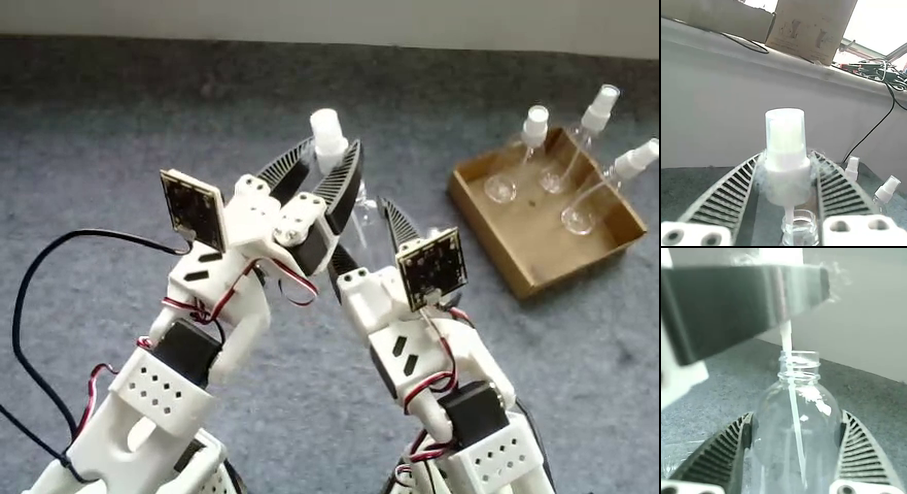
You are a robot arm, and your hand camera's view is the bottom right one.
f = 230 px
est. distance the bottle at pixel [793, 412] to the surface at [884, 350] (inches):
15.2
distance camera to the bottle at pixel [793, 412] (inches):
4.1
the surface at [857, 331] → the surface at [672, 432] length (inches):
14.2
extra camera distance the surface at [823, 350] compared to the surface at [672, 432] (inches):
6.8
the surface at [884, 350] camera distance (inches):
17.2
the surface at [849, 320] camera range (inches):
17.5
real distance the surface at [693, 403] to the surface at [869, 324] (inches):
13.4
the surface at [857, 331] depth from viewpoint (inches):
17.5
